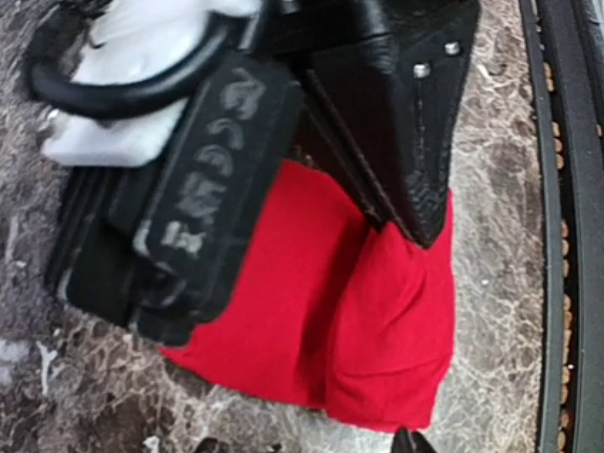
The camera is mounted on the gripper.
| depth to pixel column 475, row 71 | 21.2 centimeters. |
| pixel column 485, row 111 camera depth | 20.5 centimeters. |
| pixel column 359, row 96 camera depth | 10.8 centimeters. |
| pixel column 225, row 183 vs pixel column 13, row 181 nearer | Pixel column 225, row 183. |
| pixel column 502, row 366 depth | 16.9 centimeters. |
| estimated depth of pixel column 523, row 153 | 20.0 centimeters. |
